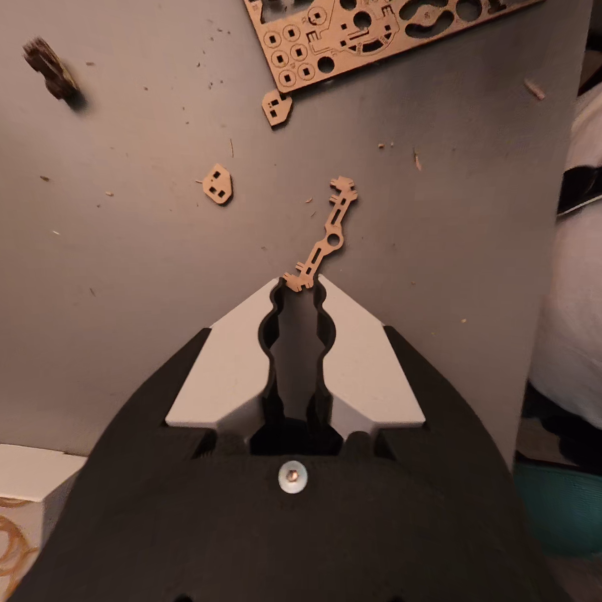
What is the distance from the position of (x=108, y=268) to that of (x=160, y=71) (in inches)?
4.89

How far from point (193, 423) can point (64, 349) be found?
14.6 centimetres

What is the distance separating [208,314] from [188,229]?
0.176 ft

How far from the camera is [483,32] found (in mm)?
158

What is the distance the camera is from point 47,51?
13.9 centimetres

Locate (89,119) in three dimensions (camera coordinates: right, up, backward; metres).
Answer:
(-0.128, 0.110, -0.153)

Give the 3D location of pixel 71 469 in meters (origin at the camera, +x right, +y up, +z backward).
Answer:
(-0.127, -0.093, -0.140)

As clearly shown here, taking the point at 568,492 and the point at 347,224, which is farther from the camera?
the point at 568,492

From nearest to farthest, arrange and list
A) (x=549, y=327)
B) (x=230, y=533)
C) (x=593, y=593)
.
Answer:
(x=230, y=533), (x=549, y=327), (x=593, y=593)

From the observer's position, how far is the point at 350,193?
155 millimetres

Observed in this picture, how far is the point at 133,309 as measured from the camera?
15.4 centimetres

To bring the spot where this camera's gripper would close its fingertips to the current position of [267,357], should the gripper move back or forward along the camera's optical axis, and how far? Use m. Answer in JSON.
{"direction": "back", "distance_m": 0.070}

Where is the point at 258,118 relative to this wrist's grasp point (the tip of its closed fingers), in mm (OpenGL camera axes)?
(-25, 98, -3)

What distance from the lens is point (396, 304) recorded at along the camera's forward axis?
0.159 metres

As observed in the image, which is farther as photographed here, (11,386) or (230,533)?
(11,386)

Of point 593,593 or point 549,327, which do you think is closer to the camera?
point 549,327

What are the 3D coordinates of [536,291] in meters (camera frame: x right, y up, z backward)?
(0.150, 0.006, -0.161)

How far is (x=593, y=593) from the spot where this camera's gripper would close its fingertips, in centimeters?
170.7

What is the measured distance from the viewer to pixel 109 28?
0.502 feet

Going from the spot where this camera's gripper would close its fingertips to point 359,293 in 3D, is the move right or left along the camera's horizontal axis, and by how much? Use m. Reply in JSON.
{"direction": "right", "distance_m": 0.037}

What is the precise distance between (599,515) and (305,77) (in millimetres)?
506

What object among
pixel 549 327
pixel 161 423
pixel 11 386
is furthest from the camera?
pixel 549 327

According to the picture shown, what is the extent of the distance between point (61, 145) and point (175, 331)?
0.431 feet

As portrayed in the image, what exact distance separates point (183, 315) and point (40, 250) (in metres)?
0.094

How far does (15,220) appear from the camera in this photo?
0.498 feet

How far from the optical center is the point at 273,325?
0.344 ft

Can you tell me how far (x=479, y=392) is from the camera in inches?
6.33
